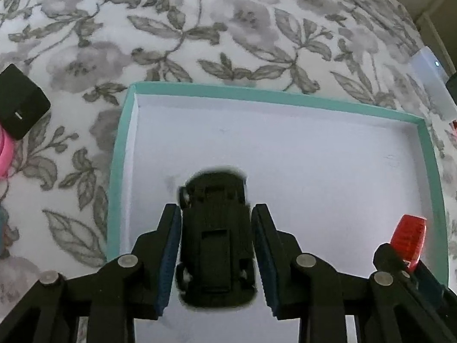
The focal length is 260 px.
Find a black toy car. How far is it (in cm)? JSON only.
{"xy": [216, 272], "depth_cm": 9.5}
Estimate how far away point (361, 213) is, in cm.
19.8
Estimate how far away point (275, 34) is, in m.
0.257
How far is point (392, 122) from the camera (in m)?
0.224
